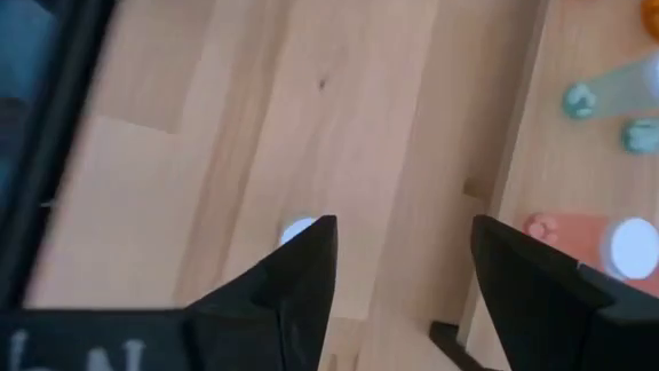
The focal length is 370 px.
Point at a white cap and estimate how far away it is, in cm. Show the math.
Pixel: (632, 245)
Edges: (631, 218), (631, 278)
Apparent size = 278 - 218 = 60 px
True size ~ 2.6 cm
Distance from the camera = focal length * true size / apparent size = 370 * 2.6 / 60 = 16.0 cm
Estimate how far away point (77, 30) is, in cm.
21.0
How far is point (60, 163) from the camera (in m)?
0.21
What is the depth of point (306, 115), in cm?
23.7
